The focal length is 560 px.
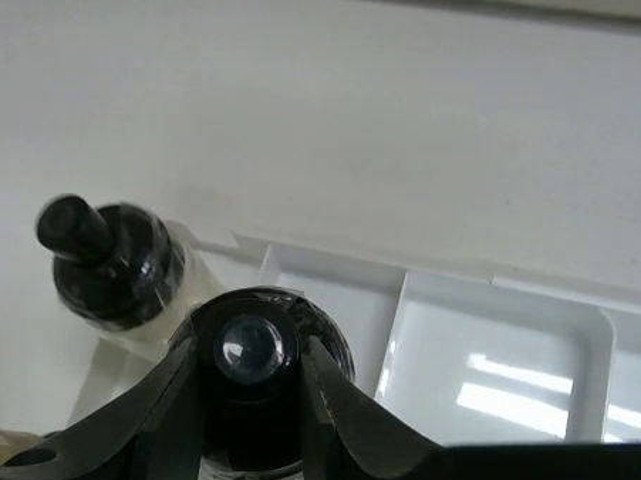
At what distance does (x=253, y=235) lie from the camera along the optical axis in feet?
1.197

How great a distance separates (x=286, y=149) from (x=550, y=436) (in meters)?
0.240

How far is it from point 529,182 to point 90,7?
1.292 feet

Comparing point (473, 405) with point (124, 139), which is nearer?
point (473, 405)

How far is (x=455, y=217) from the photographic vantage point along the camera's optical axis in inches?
13.97

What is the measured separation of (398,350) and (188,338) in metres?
0.198

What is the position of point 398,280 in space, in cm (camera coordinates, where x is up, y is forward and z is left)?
(-2.3, 32.0, -4.3)

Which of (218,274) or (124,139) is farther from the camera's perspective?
(124,139)

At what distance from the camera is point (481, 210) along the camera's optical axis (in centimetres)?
35.5

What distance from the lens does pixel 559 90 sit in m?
0.386

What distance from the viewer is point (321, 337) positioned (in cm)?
16.1

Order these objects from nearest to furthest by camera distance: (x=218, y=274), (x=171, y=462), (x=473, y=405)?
(x=171, y=462), (x=473, y=405), (x=218, y=274)

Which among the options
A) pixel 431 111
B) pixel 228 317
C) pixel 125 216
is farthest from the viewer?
pixel 431 111

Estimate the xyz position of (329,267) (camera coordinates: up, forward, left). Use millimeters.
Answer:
(-17, 339, -5)

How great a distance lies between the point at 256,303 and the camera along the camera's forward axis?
14.0 cm

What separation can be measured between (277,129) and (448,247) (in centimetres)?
14.6

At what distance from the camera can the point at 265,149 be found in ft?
1.301

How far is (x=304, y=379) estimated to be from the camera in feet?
0.358

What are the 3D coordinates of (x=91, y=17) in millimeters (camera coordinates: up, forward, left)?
(194, 484, 199)

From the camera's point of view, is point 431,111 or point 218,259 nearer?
point 218,259

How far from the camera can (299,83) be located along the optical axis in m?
0.419

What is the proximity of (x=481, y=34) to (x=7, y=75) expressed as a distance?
0.384 m

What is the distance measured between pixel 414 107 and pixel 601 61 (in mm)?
124
